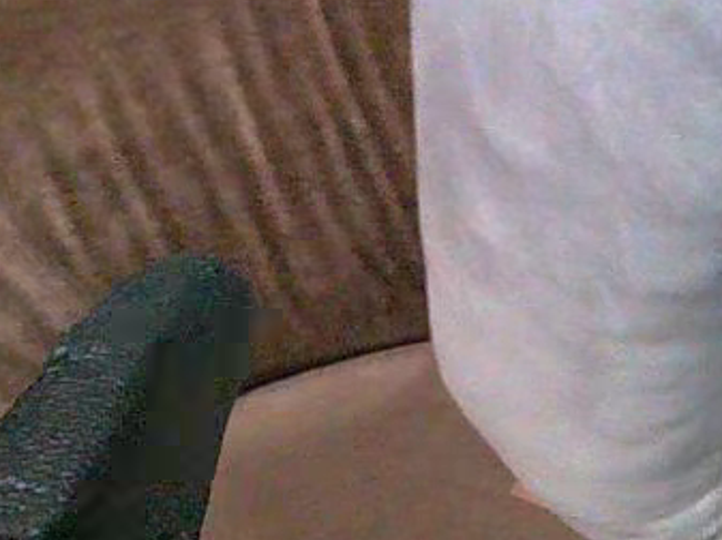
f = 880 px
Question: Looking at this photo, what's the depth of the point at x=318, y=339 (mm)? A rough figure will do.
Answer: 725

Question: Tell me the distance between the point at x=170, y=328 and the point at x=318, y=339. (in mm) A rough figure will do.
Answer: 647

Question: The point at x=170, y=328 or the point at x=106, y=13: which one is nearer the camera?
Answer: point at x=170, y=328

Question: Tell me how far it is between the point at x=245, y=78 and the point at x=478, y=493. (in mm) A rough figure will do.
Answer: 338

